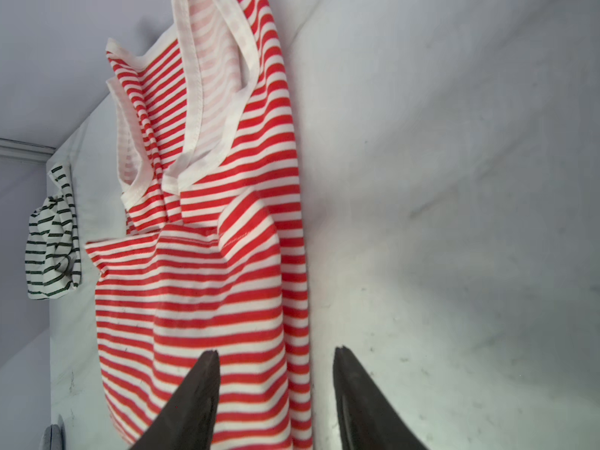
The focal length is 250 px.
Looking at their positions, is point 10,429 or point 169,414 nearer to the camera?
point 169,414

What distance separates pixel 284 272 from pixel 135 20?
0.303 metres

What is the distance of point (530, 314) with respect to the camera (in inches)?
3.91

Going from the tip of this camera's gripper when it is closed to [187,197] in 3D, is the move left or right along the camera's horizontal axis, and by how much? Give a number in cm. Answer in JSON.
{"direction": "left", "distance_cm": 7.8}

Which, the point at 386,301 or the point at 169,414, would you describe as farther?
the point at 386,301

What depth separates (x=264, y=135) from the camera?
151mm

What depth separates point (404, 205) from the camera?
0.394 ft

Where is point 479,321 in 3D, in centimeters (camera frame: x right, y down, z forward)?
(6.8, 3.5, 10.7)

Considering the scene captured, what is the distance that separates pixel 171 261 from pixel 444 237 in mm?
156

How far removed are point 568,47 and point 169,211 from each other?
235mm

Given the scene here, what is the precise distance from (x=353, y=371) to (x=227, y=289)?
85 mm

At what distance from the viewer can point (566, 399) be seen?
3.76 inches

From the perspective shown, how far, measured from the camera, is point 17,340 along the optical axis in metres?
0.478

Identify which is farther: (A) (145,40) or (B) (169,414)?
(A) (145,40)

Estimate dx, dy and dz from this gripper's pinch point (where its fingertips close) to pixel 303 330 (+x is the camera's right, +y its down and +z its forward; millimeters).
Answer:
(12, 7, 49)

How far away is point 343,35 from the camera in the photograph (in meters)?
0.134

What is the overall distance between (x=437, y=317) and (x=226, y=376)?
10.4 centimetres

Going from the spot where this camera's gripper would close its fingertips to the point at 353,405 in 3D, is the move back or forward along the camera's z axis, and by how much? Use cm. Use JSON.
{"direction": "back", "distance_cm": 1.8}

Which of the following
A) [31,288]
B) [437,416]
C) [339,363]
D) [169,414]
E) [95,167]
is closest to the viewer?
[169,414]

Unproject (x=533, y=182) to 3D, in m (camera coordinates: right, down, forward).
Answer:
(0.081, -0.014, 0.098)

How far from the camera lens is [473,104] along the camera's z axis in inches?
4.18

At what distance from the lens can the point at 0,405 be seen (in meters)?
0.451

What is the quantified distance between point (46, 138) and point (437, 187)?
73.0 centimetres

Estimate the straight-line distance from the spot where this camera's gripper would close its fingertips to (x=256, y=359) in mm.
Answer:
36

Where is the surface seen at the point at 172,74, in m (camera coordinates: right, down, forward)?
(-0.116, -0.127, 0.214)

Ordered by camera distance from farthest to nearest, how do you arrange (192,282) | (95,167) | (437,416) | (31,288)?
(31,288) > (95,167) > (192,282) > (437,416)

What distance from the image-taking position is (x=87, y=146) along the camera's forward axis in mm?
352
